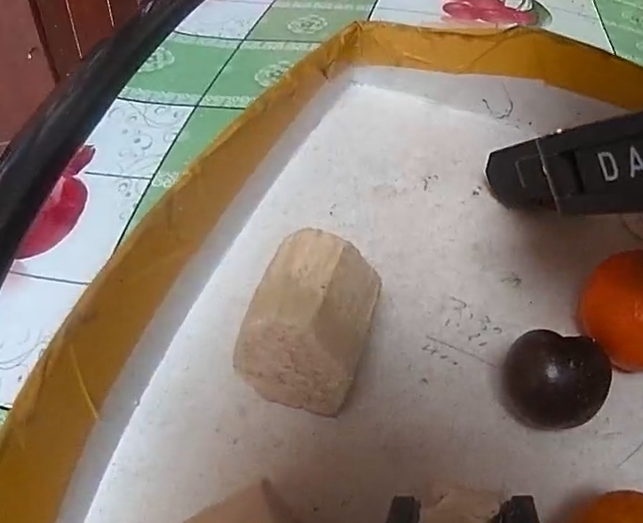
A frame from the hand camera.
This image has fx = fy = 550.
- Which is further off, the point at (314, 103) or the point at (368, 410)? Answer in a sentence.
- The point at (314, 103) is farther.
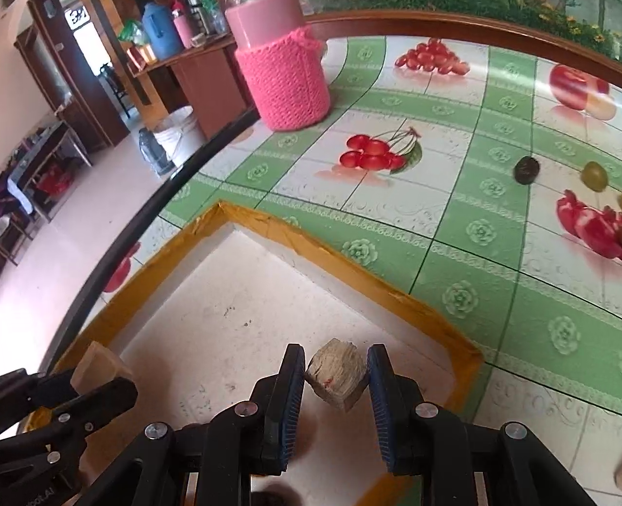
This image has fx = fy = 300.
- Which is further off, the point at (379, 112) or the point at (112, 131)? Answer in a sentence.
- The point at (112, 131) is farther.
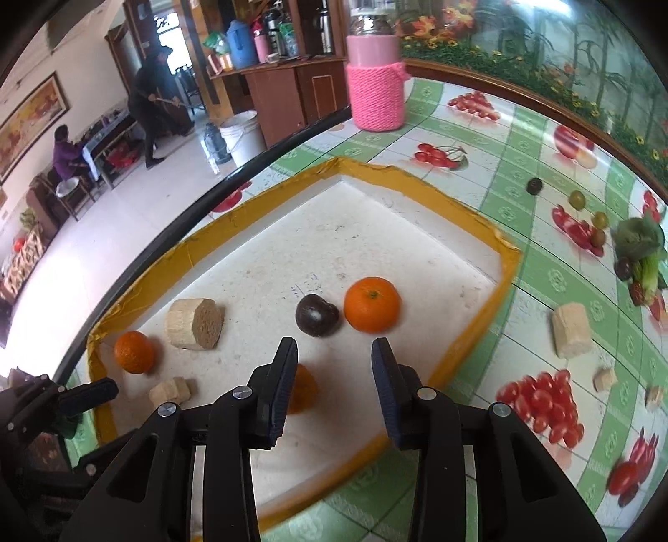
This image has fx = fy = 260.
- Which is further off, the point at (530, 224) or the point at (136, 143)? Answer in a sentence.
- The point at (136, 143) is farther.
